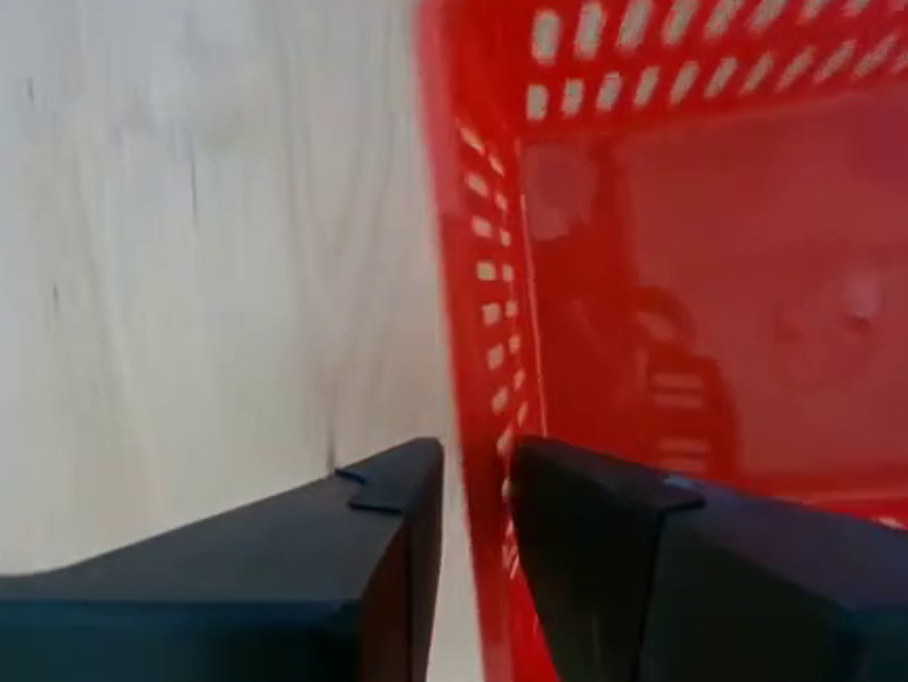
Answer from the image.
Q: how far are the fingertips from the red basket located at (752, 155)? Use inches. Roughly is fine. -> roughly 4 inches
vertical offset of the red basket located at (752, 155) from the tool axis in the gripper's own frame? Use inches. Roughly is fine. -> 2 inches up
